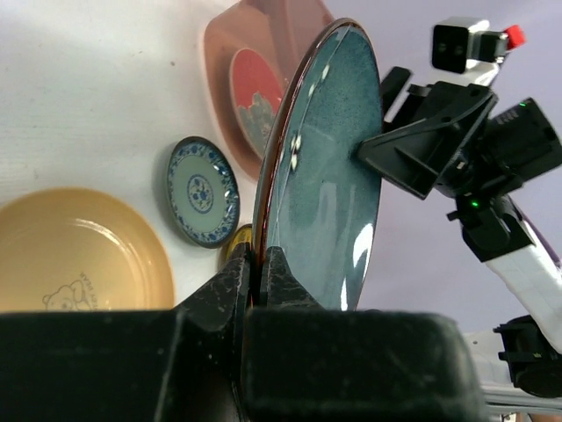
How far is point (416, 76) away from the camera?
74.3 cm

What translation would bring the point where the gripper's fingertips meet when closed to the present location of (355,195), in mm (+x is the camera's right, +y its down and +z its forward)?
(66, -31, 111)

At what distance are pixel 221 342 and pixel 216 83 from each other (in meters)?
0.526

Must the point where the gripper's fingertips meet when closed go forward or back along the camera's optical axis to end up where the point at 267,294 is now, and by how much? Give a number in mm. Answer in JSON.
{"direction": "back", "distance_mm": 59}

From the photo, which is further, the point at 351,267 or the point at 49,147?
the point at 49,147

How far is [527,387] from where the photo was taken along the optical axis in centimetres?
47.1

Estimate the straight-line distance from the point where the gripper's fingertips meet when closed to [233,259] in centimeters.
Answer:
3.0

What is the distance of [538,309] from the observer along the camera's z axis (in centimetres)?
41.9

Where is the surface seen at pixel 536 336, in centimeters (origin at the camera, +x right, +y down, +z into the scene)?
(36.2, 16.8, 47.1)

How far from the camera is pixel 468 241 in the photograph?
0.387 meters

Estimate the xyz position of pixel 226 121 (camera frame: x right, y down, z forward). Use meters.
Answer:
(-0.074, -0.144, 0.537)

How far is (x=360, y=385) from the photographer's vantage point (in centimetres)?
3.0

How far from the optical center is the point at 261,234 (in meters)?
0.124

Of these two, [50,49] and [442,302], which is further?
[442,302]

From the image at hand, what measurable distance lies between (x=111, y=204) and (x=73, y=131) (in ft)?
0.254

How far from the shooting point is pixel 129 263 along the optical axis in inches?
13.60

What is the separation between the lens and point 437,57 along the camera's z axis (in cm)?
32.5

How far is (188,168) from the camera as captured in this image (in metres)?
0.452

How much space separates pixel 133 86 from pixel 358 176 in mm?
285

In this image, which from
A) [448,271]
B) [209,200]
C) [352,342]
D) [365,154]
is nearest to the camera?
[352,342]

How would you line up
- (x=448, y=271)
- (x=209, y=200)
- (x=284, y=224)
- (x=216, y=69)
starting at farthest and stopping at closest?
(x=448, y=271) > (x=216, y=69) > (x=209, y=200) > (x=284, y=224)

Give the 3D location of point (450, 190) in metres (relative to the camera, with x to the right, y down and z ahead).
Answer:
(0.187, -0.025, 0.363)

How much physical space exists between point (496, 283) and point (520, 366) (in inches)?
13.07

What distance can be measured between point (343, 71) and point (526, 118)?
223 millimetres

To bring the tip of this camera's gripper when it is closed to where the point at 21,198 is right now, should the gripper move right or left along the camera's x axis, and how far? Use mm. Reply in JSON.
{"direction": "left", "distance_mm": 180}

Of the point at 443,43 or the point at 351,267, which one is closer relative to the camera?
the point at 351,267

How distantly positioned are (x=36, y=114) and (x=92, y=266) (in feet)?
0.458
